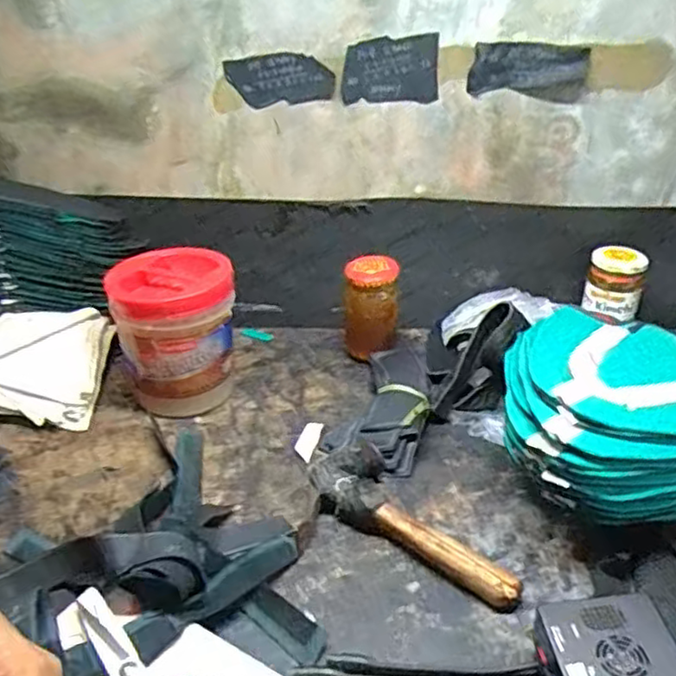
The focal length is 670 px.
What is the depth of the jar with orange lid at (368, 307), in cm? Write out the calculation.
Edge pixels: (368, 254), (367, 360)
Actual size ≈ 11.9 cm
Size in the image = √((368 − 367)² + (360 − 254)²) = 106 px
Depth = focal length × actual size / size in the image = 670 × 11.9 / 106 = 75.2 cm
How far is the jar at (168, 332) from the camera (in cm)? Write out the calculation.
Edge pixels: (171, 247), (170, 417)
Actual size ≈ 17.7 cm
Size in the image = √((171 − 170)² + (417 − 247)²) = 170 px
Depth = focal length × actual size / size in the image = 670 × 17.7 / 170 = 69.8 cm
